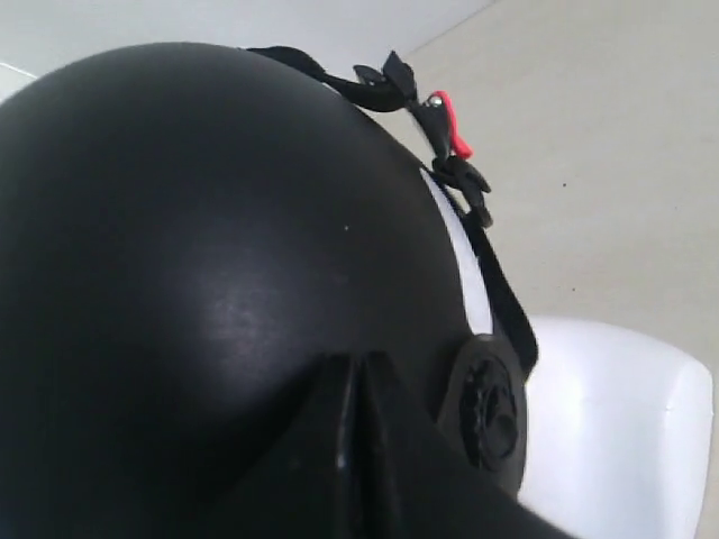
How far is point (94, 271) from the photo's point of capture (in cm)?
9.9

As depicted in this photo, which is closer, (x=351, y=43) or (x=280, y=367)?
(x=280, y=367)

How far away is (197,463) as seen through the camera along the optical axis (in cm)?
9.5

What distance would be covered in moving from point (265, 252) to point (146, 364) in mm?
30

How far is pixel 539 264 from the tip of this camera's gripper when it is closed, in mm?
384

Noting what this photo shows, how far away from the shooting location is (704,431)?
324 mm

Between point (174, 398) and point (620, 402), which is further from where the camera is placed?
point (620, 402)

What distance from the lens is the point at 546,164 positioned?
1.644ft

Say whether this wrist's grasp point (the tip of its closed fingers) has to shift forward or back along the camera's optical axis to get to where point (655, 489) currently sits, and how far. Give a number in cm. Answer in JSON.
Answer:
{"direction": "forward", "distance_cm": 18.3}

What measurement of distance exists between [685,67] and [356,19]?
0.387m

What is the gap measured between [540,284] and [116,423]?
0.417 meters

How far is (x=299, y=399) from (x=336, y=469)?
3.2 centimetres

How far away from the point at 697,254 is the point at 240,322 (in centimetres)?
36.7

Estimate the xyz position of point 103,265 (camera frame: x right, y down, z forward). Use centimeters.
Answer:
(-4.5, 0.3, 9.9)

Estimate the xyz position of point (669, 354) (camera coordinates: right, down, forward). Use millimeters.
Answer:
(180, 62, 323)

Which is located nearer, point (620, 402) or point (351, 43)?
point (620, 402)

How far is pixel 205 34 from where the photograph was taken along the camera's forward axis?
704 mm

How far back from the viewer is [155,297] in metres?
0.099

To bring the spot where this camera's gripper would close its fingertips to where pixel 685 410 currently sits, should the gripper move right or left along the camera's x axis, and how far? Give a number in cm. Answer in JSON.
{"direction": "right", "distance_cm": 18.4}

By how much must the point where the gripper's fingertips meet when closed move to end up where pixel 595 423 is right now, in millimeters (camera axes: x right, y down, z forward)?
(138, 70, 203)

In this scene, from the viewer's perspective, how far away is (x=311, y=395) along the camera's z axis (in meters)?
0.096

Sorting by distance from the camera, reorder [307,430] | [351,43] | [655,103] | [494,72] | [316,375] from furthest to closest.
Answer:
1. [351,43]
2. [494,72]
3. [655,103]
4. [316,375]
5. [307,430]

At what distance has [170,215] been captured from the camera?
0.106 m

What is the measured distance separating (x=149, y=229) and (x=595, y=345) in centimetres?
30.9

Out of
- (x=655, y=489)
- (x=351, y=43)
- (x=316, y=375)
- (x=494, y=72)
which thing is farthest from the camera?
(x=351, y=43)

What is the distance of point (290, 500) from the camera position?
67 millimetres

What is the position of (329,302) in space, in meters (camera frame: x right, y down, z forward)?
(-0.006, 0.011, 0.113)
